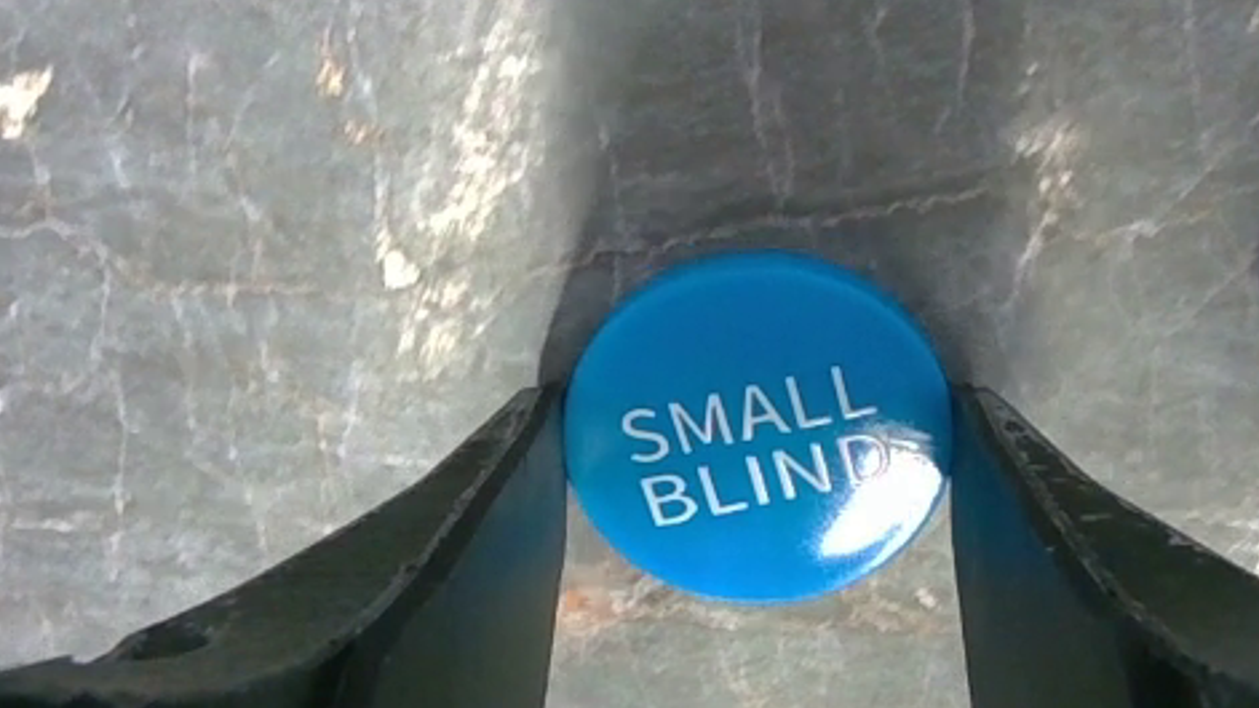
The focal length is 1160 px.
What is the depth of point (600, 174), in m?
0.14
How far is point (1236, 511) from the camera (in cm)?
15.8
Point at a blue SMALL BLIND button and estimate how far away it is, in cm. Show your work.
Pixel: (755, 418)
Endpoints: (757, 255), (757, 602)
Span in the image = 602 - 255 = 347 px
Real span ≈ 4.4 cm
Depth = focal length × real span / span in the image = 1160 × 4.4 / 347 = 14.7 cm
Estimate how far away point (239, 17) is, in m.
0.13
